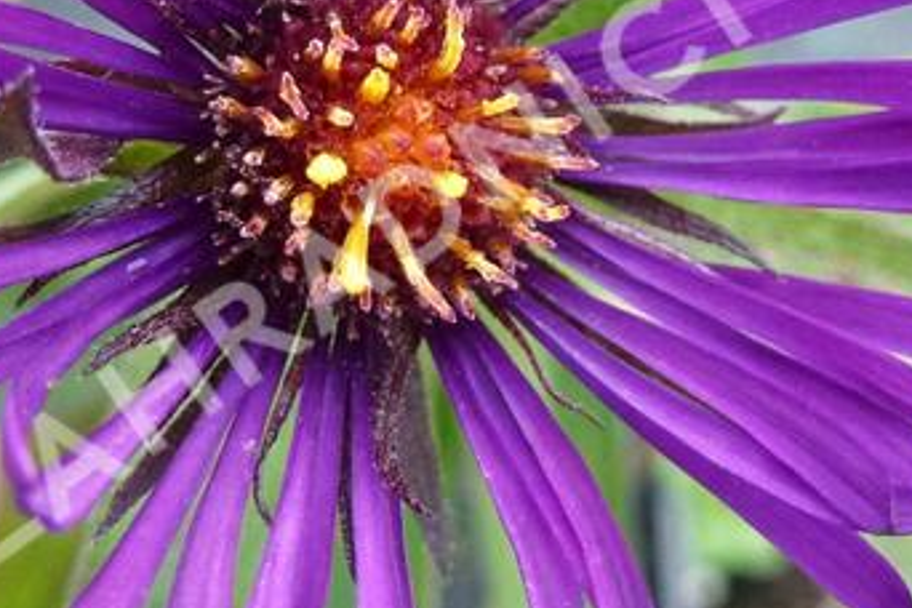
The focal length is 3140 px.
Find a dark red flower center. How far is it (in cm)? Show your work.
Location: (385, 145)
Edges: (209, 102), (585, 164)
Size in pixels = sqrt((585 - 209)^2 + (164 - 102)^2) = 381 px
Real size: about 1.3 cm
Depth = focal length * real size / size in pixels = 3140 * 1.3 / 381 = 10.7 cm
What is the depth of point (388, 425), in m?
0.097
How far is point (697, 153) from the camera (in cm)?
10.2
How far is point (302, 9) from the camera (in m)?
0.102
